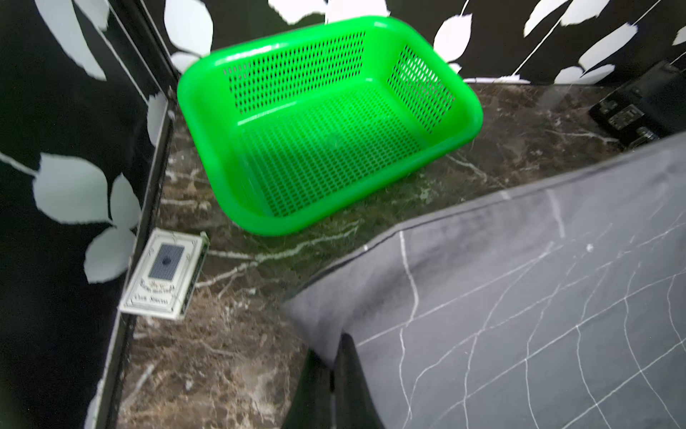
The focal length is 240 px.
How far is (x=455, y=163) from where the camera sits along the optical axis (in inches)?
16.69

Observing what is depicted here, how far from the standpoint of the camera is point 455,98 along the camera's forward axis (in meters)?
0.361

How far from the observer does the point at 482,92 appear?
509 mm

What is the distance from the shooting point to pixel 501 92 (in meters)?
0.516

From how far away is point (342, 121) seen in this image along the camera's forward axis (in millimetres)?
428

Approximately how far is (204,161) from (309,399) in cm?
25.5

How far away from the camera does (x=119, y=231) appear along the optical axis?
33.0 cm

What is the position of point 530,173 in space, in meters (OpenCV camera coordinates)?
(0.348, -0.062, 0.435)

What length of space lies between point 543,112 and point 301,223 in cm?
57.6

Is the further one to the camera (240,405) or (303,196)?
(303,196)

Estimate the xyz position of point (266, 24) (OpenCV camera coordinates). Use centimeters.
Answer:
(-11.9, -28.8, 39.8)

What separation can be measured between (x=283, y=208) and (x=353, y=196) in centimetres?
12.1

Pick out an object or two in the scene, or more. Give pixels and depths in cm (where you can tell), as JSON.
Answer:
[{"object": "card box", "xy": [163, 275], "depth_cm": 28.3}, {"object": "green perforated basket", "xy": [327, 126], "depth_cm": 41.9}, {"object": "cloth", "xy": [519, 297]}]

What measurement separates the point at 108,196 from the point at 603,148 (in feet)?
2.820

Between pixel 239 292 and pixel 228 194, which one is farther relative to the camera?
pixel 239 292

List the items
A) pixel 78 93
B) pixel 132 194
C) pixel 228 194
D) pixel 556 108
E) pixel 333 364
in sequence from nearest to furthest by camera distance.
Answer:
1. pixel 333 364
2. pixel 228 194
3. pixel 78 93
4. pixel 132 194
5. pixel 556 108

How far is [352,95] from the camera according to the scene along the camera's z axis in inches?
17.98

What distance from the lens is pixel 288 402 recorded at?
0.862 feet
